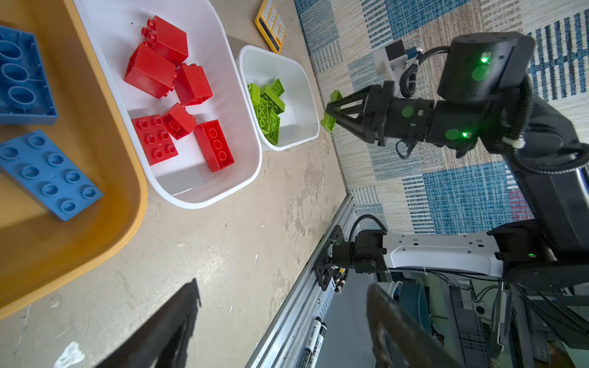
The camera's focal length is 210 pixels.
How far ahead of your fingertips is the yellow tub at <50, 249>, counting only the way the gripper faces?
Answer:
roughly 6.5 cm
By how much should the gripper move forward to bring its tips level with the blue lego at <66, 183>?
Answer:
roughly 8.9 cm
Operator check: the small red lego at <207, 131> left or right of TCP?
Answer:
left
Estimate the left/right move needed to align the gripper with the blue lego at <66, 183>.
Answer:
left 17.5 cm
After going 40 cm forward, am I still short of the small red lego at <207, 131>? Yes or no?
Answer:
no
